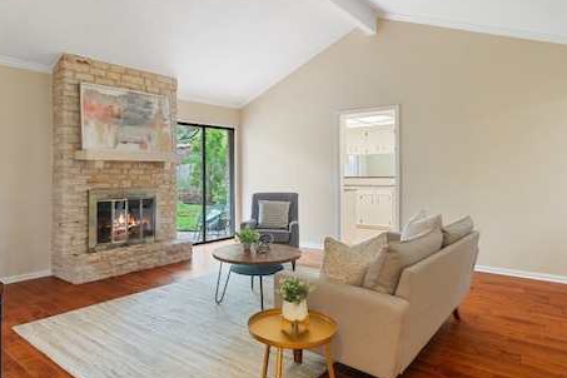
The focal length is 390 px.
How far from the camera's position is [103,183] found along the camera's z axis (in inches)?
194

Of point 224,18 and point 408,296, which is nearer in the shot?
point 408,296

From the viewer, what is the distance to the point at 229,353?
2843 mm

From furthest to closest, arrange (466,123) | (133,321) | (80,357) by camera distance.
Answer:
(466,123) > (133,321) > (80,357)

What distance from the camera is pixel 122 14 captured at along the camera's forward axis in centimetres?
413

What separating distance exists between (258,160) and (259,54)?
2.02 meters

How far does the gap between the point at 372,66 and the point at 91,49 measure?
3.90 m

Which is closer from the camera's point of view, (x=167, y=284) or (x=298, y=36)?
(x=167, y=284)

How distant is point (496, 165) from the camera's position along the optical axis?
17.0 ft

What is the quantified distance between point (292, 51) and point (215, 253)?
3.66m

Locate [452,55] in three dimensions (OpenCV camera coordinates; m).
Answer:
(2.21, -1.76, 5.34)

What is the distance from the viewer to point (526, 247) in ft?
16.6

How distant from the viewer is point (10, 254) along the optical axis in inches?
174

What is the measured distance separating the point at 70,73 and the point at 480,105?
5.11 m

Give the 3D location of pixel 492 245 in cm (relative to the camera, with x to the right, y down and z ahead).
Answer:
(260, 70, 524)

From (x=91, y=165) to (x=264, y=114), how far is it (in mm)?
3274

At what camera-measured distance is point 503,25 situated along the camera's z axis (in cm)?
486

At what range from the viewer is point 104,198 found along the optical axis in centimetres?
490

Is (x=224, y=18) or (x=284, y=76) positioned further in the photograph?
(x=284, y=76)

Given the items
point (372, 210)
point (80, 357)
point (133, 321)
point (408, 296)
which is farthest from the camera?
point (372, 210)

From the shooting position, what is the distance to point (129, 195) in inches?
205

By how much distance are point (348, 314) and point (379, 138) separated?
7.30 metres

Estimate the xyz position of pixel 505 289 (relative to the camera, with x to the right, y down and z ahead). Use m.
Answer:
(2.39, 1.09, 4.59)
